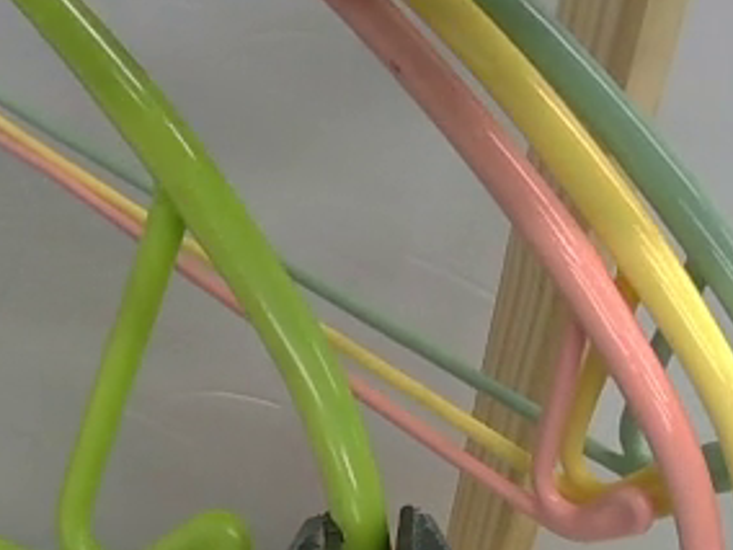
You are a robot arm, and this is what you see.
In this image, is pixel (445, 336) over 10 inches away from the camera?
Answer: Yes.
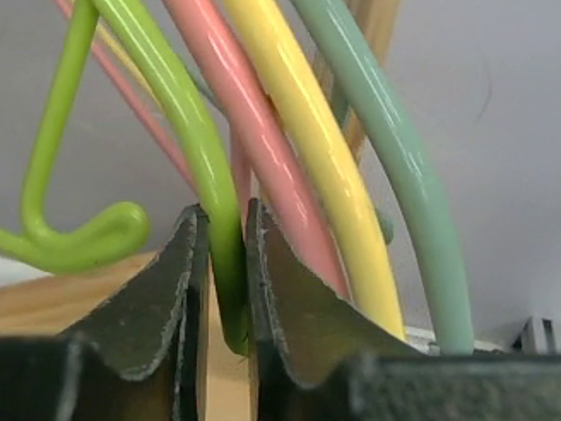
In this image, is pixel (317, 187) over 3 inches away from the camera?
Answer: Yes.
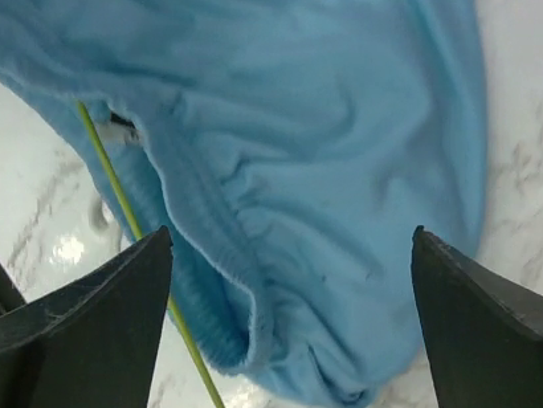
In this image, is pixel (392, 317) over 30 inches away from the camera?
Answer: No.
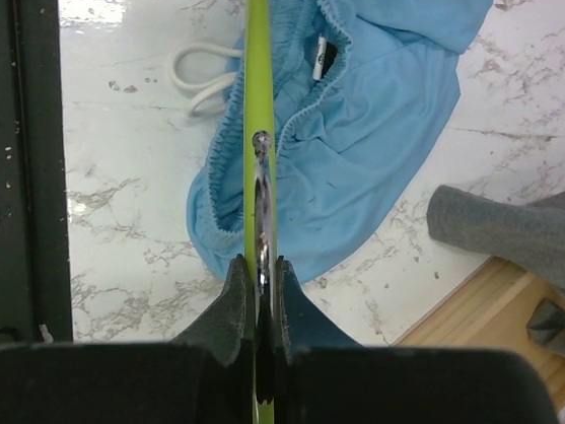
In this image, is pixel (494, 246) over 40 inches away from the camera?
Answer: No.
